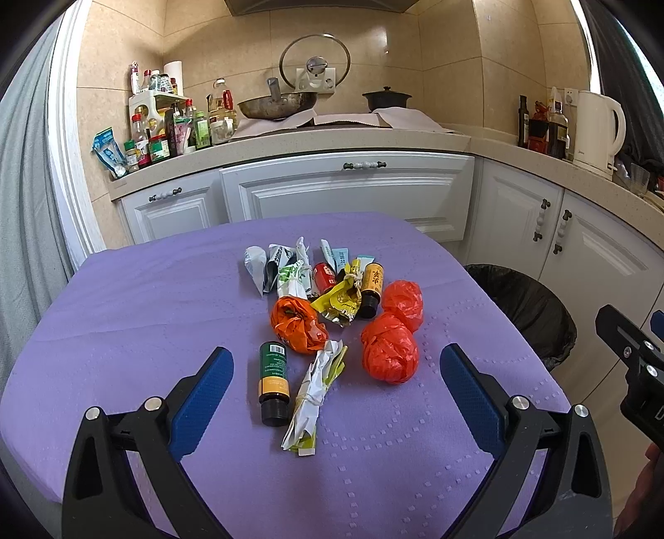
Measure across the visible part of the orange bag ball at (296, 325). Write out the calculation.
Real size: about 4.1 cm
Edges: (279, 339), (316, 311)
Size in the image = sqrt((316 - 279)^2 + (339 - 311)^2) = 46 px
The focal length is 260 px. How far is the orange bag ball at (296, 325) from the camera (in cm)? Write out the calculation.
Distance from the camera = focal length * real size / size in the image = 260 * 4.1 / 46 = 23.2 cm
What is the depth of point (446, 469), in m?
0.120
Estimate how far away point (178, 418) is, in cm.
6.0
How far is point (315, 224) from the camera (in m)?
0.465
